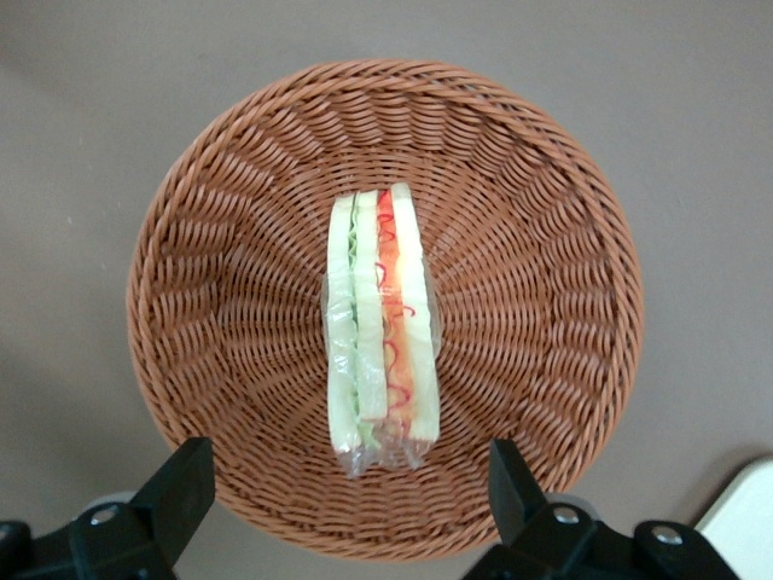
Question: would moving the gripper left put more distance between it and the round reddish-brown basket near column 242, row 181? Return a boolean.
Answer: False

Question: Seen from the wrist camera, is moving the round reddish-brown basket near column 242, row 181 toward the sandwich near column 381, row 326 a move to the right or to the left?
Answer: Right

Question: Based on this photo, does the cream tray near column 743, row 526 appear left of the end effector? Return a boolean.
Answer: False

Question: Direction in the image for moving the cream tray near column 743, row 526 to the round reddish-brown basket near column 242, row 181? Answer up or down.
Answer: Up

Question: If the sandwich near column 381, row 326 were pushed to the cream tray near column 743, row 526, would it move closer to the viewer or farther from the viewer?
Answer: Farther

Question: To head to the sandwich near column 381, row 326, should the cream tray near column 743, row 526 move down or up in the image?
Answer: Up

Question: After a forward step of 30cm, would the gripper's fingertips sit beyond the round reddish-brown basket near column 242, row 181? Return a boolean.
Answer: True

